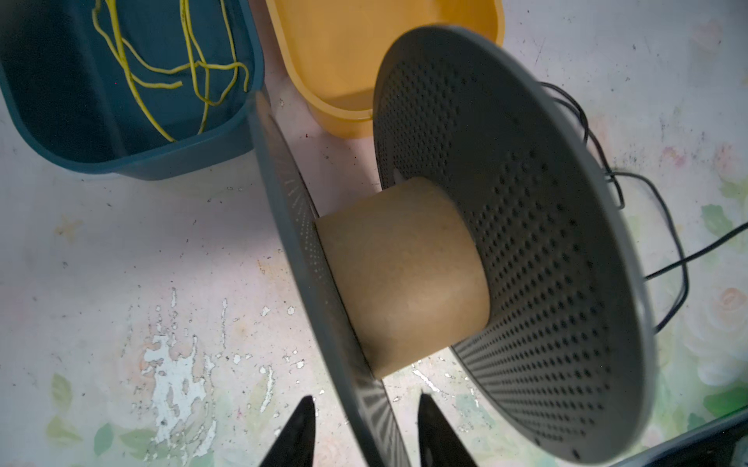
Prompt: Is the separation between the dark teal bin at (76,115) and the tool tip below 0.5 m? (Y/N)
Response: Y.

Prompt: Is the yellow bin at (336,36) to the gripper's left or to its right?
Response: Left.

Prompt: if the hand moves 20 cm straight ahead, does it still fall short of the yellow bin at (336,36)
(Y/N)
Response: Y.

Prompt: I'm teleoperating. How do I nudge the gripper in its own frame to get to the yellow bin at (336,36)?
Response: Left by 0.022 m / up by 0.149 m / forward by 0.243 m.

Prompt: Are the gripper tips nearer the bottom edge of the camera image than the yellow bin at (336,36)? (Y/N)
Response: Y.

